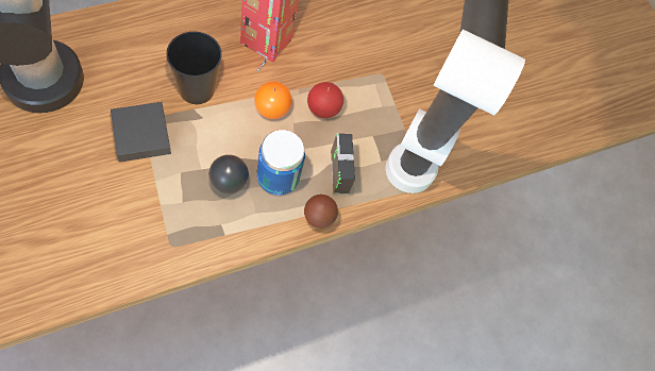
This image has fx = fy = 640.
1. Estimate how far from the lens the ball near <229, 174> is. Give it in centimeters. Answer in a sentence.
I'd estimate 102.6 centimetres.
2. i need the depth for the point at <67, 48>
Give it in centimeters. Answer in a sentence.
The depth is 111.1 centimetres.
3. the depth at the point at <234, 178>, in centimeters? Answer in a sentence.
The depth is 102.9 centimetres.
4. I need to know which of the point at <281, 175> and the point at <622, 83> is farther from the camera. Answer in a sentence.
The point at <622, 83> is more distant.
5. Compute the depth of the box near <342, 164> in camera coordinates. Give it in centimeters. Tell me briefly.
Maybe 106.0 centimetres.
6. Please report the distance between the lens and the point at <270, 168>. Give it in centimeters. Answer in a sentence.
It's about 101.1 centimetres away.
